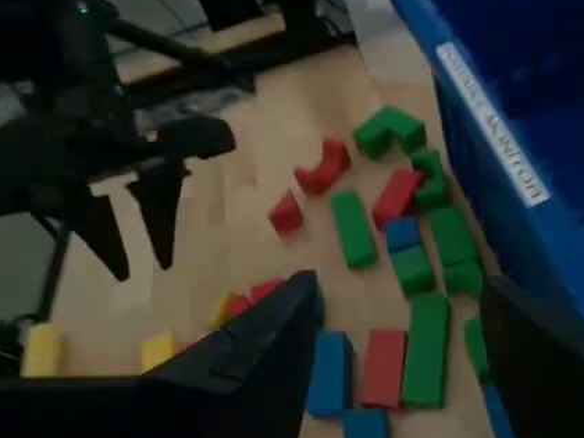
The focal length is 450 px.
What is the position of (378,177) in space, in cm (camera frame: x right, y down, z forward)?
(9.8, -4.7, 50.0)

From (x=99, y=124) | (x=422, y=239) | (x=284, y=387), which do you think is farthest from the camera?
(x=422, y=239)

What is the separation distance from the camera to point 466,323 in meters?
0.336

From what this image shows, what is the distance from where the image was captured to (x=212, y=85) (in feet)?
2.365

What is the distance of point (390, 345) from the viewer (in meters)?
0.357

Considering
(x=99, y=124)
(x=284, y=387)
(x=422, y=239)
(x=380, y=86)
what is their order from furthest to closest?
(x=380, y=86) → (x=422, y=239) → (x=99, y=124) → (x=284, y=387)

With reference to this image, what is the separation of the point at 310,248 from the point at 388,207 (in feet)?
0.303

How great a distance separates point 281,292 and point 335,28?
67.6cm

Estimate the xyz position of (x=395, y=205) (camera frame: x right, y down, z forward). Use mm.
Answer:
(100, -13, 426)

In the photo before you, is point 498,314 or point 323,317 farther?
point 323,317

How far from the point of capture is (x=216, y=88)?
2.339 ft

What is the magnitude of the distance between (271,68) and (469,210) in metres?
0.419

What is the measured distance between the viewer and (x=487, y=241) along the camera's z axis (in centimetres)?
39.5

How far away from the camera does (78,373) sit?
0.464 meters

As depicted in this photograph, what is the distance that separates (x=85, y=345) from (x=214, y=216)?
0.606ft

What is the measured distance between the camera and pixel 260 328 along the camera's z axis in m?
0.077

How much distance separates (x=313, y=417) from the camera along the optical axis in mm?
343

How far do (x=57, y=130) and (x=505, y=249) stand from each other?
310 mm

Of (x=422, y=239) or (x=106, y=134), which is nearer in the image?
(x=106, y=134)

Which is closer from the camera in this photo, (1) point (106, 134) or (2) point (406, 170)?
(1) point (106, 134)

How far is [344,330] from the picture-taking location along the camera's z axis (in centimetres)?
39.7

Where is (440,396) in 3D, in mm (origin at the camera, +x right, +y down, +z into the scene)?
(109, 132, 322)

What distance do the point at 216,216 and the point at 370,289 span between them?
21.6 cm
